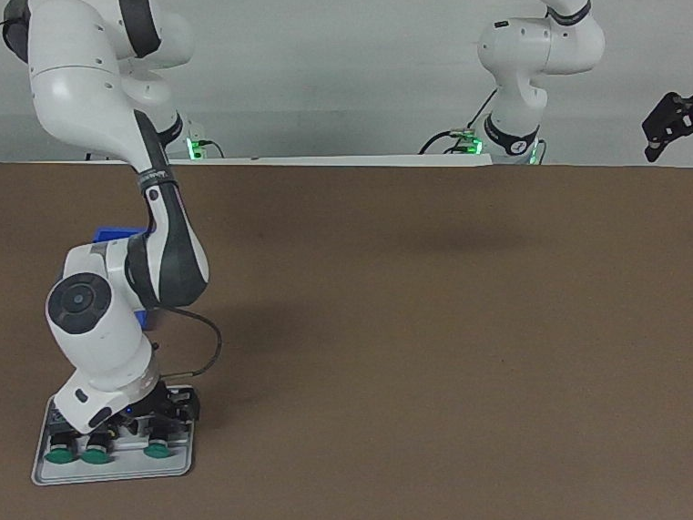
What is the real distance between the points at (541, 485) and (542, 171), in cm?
68.8
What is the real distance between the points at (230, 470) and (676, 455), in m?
0.695
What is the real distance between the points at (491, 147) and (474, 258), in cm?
36.9
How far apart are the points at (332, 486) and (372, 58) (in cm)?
134.1
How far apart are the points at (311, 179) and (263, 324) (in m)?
0.371
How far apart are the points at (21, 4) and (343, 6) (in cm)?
103.4
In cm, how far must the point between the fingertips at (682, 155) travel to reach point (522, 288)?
37.1
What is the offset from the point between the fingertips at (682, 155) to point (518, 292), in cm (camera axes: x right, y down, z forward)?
-12.5, 19.6, 29.2
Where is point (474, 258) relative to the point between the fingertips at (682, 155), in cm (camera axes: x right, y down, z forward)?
-19.4, 13.0, 34.3
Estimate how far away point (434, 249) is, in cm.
111.1
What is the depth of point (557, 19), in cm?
109.6
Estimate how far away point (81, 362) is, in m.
0.630
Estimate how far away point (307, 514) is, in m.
0.819
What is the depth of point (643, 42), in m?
1.731
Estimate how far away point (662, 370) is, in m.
0.965
